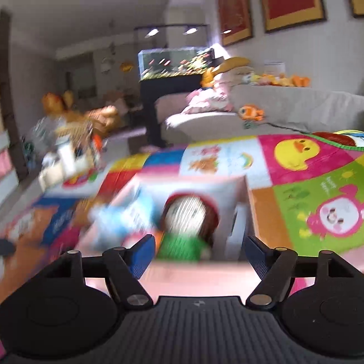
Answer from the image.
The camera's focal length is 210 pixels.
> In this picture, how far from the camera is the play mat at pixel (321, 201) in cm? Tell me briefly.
30.0cm, roughly.
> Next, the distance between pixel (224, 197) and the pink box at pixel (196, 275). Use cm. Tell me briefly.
I'd say 19.2cm.
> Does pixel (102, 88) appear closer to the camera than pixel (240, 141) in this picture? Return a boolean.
false
